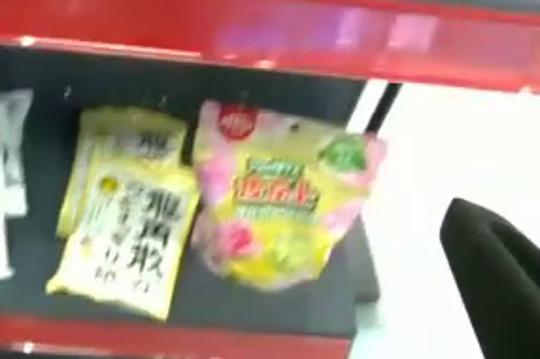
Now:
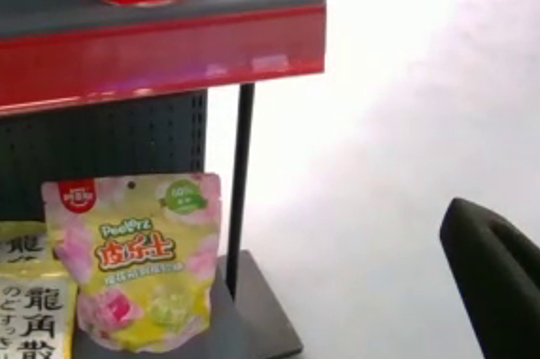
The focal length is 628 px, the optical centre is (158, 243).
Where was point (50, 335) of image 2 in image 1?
[162, 244]
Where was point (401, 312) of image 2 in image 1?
hidden
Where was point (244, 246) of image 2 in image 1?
hidden
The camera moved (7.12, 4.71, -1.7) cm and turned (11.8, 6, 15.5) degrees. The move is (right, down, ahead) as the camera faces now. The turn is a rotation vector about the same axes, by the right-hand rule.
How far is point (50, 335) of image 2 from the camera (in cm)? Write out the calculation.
In image 1: (162, 244)
Lens distortion: small
With the camera's turn undone = (162, 244) rotated by (-11.8, -6, -15.5) degrees = (114, 382)
Parallax in x = 114 - 50 = 64 px
Pixels from centre = 114 - 158 = -44 px
Depth = (focal length * move right - pixels from centre * move ahead) / parallax = (628 * 7.12 - (-44) * (-1.7)) / 64 = (4471.36 - 74.8) / 64 = 4396.56 / 64 = 68.7 cm
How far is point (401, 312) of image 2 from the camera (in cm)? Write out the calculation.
In image 1: hidden, so can't triangulate
Depth: about 140.9 cm
